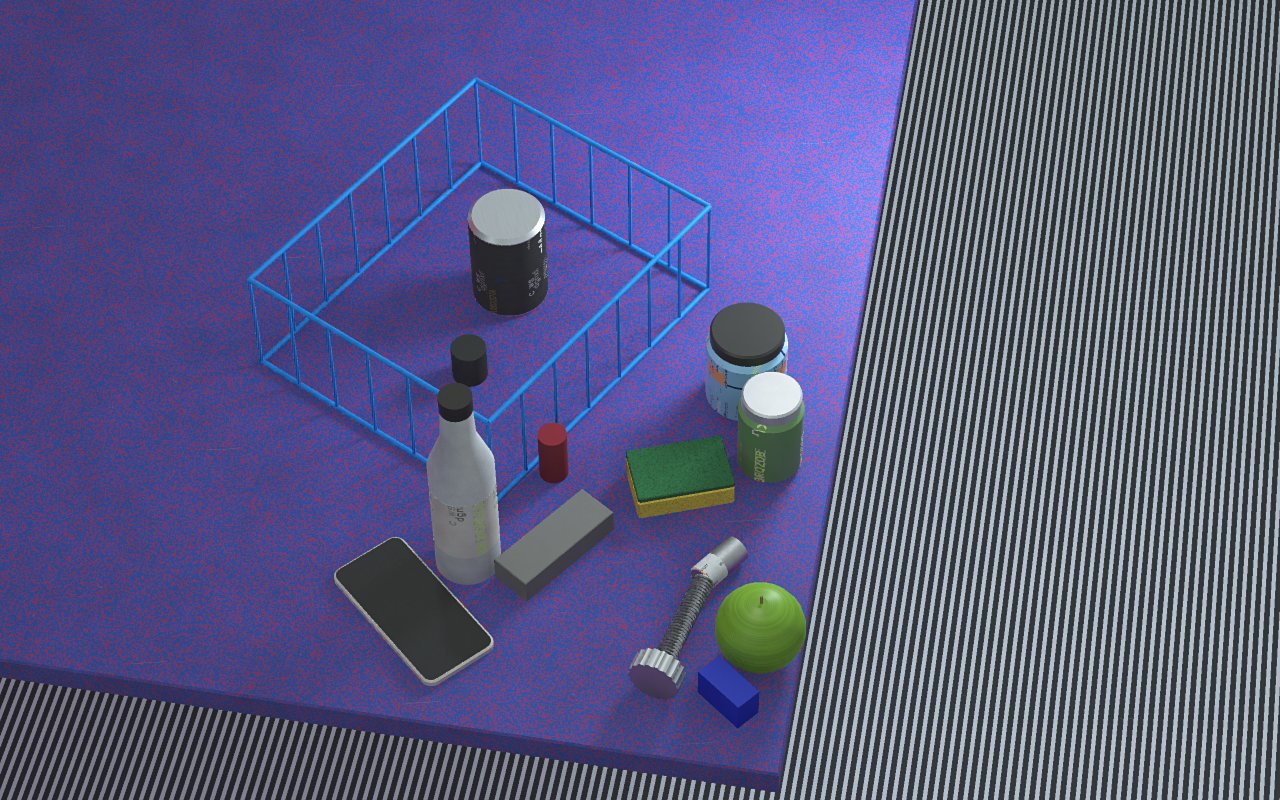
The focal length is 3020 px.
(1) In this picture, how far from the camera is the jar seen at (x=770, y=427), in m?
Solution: 2.8 m or so.
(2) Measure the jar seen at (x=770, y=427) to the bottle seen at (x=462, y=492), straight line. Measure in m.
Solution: They're about 0.3 m apart.
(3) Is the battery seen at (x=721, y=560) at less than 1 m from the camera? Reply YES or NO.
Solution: NO.
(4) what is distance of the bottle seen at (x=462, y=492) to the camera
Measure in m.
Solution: It's 2.6 m away.
